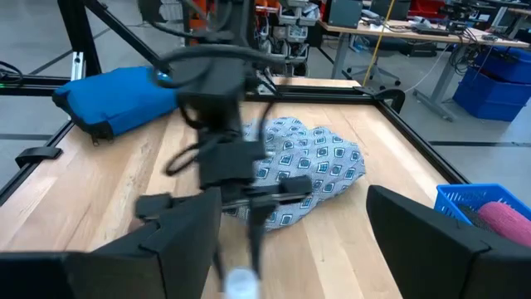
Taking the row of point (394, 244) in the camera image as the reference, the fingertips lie above it.
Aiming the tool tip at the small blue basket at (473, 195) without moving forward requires 31 cm right and 15 cm down.
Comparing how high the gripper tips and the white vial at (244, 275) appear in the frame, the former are higher.
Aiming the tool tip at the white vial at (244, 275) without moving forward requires 3 cm left and 16 cm down.
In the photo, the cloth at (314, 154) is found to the right of the gripper.
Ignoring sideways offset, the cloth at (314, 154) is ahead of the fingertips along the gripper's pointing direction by 30 cm.
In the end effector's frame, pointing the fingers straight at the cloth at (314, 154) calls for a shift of 6 cm right and 10 cm down.
